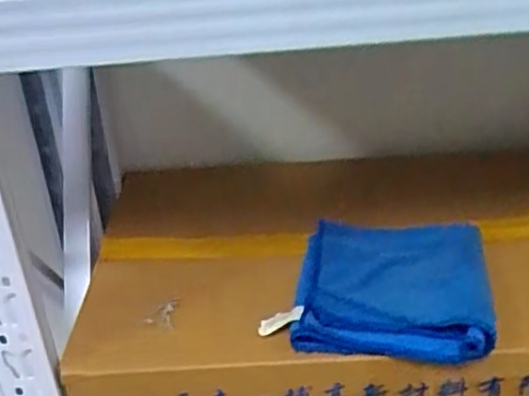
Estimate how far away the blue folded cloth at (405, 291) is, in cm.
64.9
